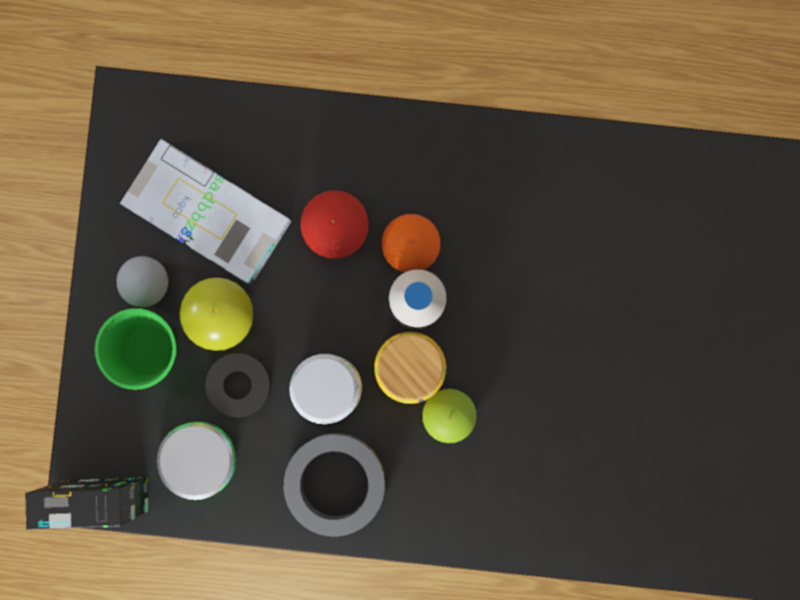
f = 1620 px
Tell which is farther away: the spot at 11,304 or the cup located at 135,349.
spot at 11,304
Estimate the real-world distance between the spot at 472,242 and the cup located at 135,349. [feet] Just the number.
1.3
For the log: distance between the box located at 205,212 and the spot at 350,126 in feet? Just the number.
0.6
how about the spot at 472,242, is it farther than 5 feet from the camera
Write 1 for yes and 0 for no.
1
